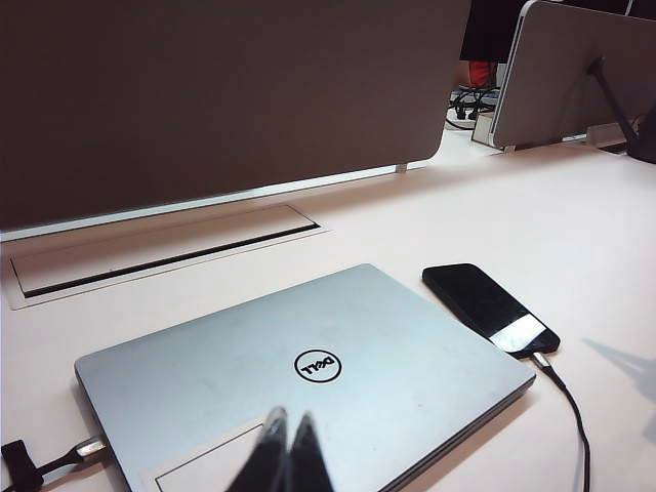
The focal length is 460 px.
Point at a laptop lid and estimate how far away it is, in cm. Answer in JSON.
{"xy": [395, 381], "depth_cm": 39.0}
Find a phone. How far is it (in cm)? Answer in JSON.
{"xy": [475, 297], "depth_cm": 53.4}
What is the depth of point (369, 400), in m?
0.369
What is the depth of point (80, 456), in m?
0.308
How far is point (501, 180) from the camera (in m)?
0.976
